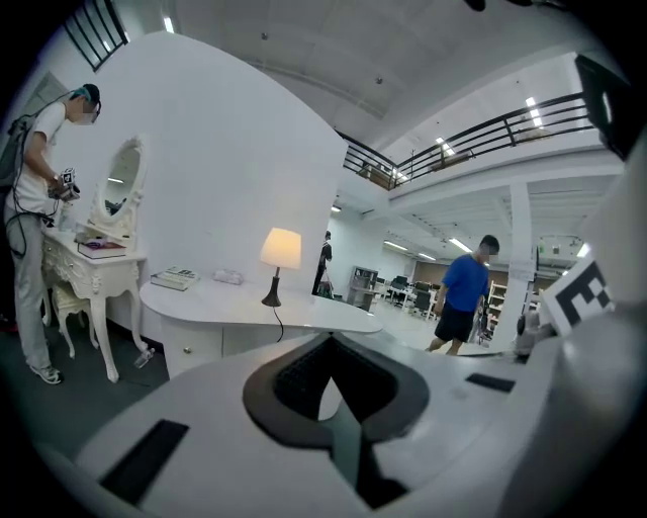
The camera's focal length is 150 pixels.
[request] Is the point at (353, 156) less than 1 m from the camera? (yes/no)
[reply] No
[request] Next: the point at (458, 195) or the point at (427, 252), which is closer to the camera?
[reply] The point at (458, 195)
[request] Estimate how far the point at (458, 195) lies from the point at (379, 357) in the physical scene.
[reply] 2.76 m
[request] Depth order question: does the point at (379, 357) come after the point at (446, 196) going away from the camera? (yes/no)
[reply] No
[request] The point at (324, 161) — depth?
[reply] 1.08 m
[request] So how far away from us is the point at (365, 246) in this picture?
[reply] 4.42 m
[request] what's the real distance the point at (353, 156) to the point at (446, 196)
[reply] 2.18 m
